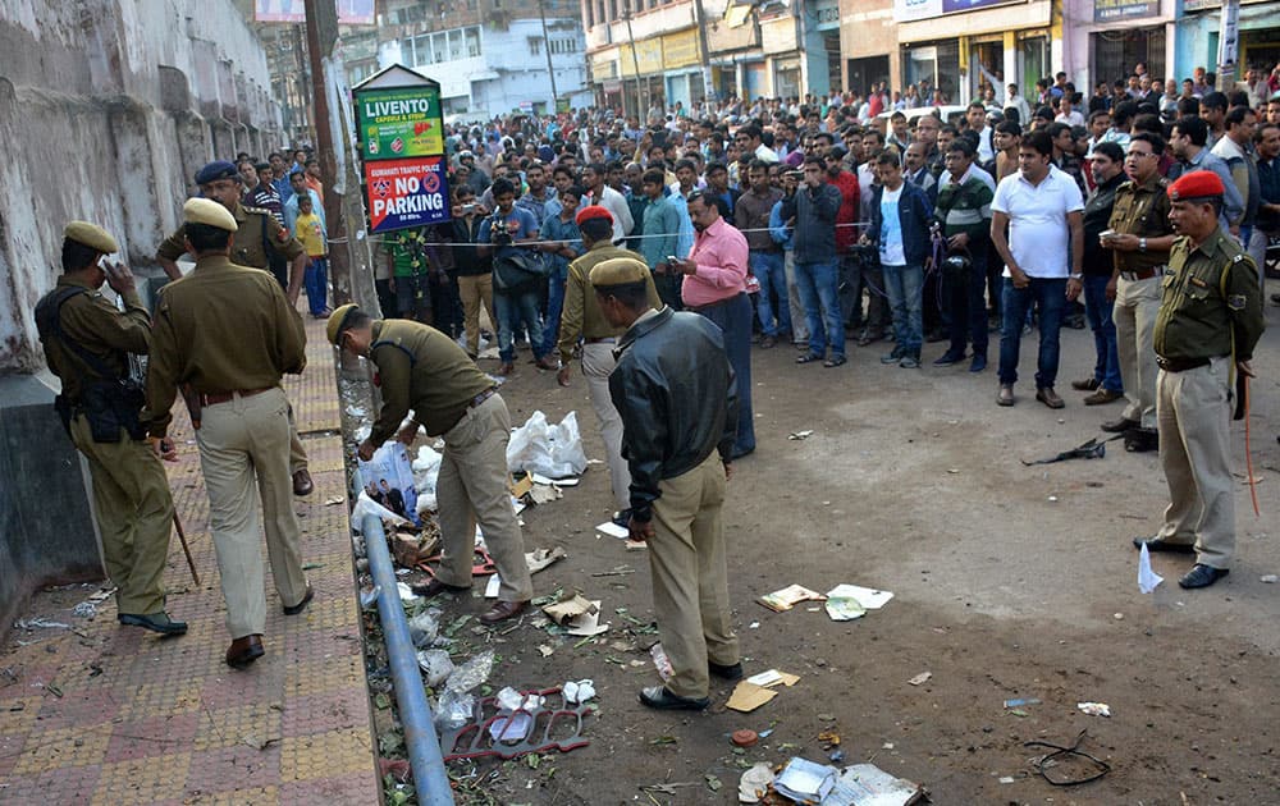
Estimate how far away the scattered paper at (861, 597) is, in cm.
599.6
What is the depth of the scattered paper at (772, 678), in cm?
525.4
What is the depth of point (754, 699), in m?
5.10
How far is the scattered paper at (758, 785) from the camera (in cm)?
440.2
